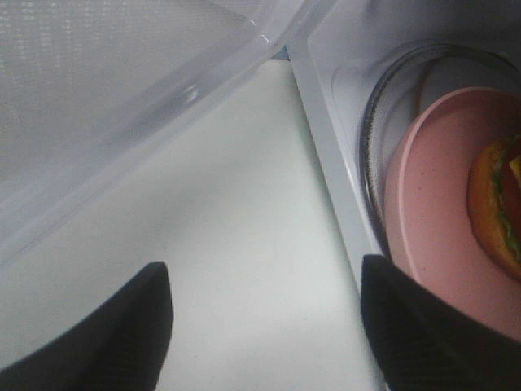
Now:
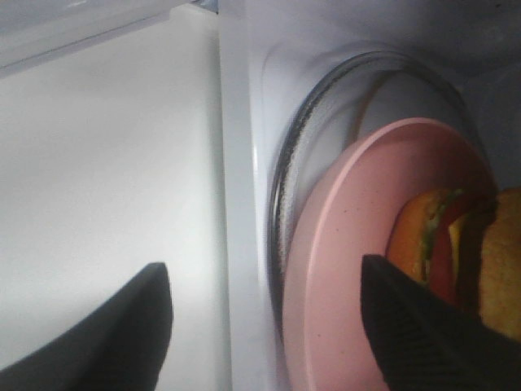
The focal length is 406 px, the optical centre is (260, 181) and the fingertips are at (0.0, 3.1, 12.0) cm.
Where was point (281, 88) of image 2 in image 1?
[348, 97]
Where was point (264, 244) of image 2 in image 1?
[364, 208]
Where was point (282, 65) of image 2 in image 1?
[346, 81]
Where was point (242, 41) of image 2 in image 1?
[312, 73]
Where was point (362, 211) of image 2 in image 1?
[438, 170]
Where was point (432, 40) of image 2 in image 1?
[465, 24]
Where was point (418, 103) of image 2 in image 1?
[463, 77]
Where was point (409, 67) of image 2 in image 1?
[450, 51]
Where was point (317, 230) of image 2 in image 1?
[399, 193]
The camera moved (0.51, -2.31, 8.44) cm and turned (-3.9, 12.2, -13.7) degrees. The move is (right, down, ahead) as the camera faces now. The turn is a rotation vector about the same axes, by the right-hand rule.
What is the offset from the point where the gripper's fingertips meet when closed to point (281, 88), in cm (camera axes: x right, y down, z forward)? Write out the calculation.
Match in image 1: (348, 97)
Lens distortion: small
Corrected for the turn = (348, 97) rotated by (3.9, -12.2, 13.7) degrees = (282, 84)
Shift in y = 84 - 88 = -4 px, too small to triangulate
Depth by eye: about 22.6 cm
Right of the camera = (x - centre x) * depth / focal length = (281 - 260) * 22.6 / 406 = 1.2 cm
Down from the camera = (y - centre y) * depth / focal length = (88 - 181) * 22.6 / 406 = -5.2 cm
From the fingertips = (right, down, depth) - fingertips = (1.2, -5.2, 22.6) - (0.0, 3.1, 12.0) = (1.2, -8.3, 10.6) cm
Between the fingers? no
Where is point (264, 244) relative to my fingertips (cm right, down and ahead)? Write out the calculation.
Match in image 1: (364, 208)
Lens distortion: small
Corrected for the turn = (364, 208) rotated by (3.9, -12.2, 13.7) degrees = (270, 193)
Shift in y = 193 - 244 = -51 px
Pixels from centre = 193 - 181 = 12 px
Depth = (focal length * move down - pixels from centre * move ahead) / shift = (406 * (-2.31) - 12 * 8.44) / (-51) = (-937.86 - 101.28) / (-51) = -1039.14 / (-51) = 20.4 cm
Right of the camera = (x - centre x) * depth / focal length = (264 - 260) * 20.4 / 406 = 0.2 cm
Down from the camera = (y - centre y) * depth / focal length = (244 - 181) * 20.4 / 406 = 3.2 cm
From the fingertips = (right, down, depth) - fingertips = (0.2, 3.2, 20.4) - (0.0, 3.1, 12.0) = (0.2, 0.1, 8.4) cm
Between the fingers? no
